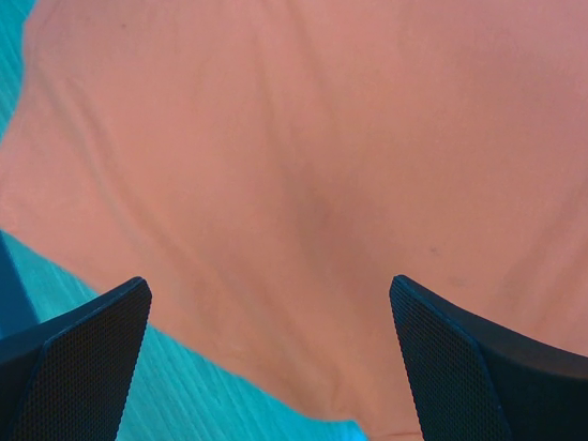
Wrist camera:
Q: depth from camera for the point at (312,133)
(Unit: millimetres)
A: Maybe 294mm.
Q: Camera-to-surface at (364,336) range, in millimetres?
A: The camera is 273mm from the surface at (364,336).
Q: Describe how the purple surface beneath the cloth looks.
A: The surface beneath the cloth is not purple but teal-blue, with a streaky look.
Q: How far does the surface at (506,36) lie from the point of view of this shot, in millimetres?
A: The surface at (506,36) sits about 268mm away.
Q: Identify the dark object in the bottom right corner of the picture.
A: It is one of the gripper's fingers, dark with a ridged surface.
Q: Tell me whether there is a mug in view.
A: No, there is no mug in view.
